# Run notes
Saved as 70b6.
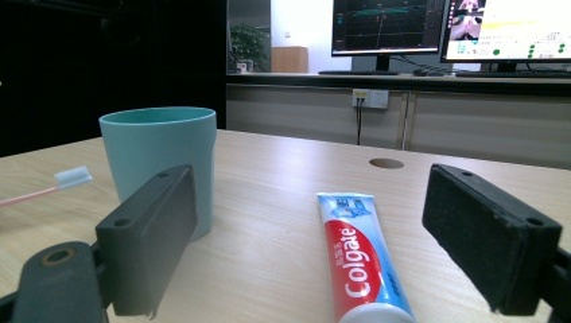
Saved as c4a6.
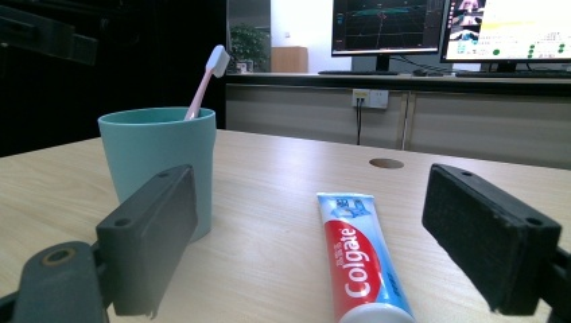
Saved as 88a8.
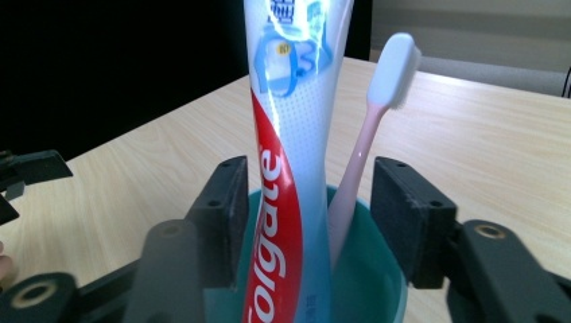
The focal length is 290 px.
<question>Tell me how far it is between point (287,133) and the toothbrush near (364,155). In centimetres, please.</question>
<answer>4.7 centimeters</answer>
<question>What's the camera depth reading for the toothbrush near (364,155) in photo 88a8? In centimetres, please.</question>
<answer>11.5 centimeters</answer>
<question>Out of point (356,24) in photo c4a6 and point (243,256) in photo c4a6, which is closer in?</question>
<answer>point (243,256) in photo c4a6</answer>
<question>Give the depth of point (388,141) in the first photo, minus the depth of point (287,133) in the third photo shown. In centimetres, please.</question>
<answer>136.6 centimeters</answer>
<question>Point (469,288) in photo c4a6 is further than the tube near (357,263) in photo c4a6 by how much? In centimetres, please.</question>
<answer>2.9 centimeters</answer>
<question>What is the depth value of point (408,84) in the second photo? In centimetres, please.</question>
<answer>109.5 centimeters</answer>
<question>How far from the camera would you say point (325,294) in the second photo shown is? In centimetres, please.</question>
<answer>18.4 centimeters</answer>
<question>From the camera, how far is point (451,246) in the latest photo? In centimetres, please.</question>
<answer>6.9 centimeters</answer>
